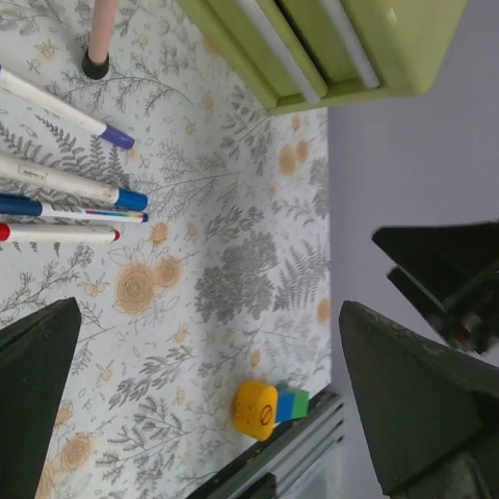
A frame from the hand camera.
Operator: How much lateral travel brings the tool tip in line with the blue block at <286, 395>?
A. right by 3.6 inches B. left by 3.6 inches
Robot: A. right by 3.6 inches
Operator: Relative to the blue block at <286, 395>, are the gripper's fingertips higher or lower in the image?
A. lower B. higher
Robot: B. higher
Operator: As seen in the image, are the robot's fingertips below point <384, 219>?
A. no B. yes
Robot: B. yes
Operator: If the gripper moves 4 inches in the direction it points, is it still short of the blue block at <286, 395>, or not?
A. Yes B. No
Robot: A. Yes
